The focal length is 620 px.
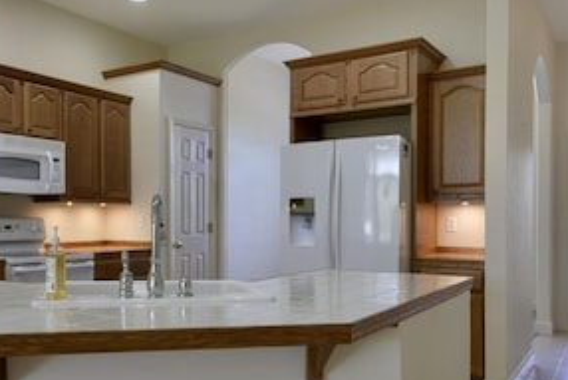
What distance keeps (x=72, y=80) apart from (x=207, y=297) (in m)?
3.53

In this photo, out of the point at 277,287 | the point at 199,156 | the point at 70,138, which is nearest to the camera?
the point at 277,287

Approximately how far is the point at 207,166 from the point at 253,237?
1.17m

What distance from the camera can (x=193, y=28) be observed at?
567 cm

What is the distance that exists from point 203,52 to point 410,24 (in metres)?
1.94

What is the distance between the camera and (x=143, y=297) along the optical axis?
2073 mm

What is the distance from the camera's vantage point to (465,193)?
4682 millimetres

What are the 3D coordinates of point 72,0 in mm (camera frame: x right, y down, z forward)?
(-1694, -1507, 4785)

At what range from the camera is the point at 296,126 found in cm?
509

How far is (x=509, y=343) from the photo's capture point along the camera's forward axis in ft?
13.7

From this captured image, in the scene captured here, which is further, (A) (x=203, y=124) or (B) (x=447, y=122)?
(A) (x=203, y=124)

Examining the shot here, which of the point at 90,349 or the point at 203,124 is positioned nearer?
the point at 90,349

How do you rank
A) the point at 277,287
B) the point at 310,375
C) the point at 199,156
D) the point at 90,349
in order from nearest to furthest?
the point at 90,349
the point at 310,375
the point at 277,287
the point at 199,156

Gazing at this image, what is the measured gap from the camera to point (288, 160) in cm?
483

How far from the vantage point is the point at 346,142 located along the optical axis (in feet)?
15.1

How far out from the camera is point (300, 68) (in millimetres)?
5001

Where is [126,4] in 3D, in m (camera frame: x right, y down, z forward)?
(-1.30, -1.50, 4.96)

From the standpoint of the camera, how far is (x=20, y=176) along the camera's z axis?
13.3 ft

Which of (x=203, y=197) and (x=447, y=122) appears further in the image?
(x=203, y=197)

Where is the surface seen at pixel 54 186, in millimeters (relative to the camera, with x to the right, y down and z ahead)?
(-1686, -33, 4311)

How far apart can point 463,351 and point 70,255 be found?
263cm

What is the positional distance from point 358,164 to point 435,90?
0.78 m

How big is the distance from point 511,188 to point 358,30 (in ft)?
5.98
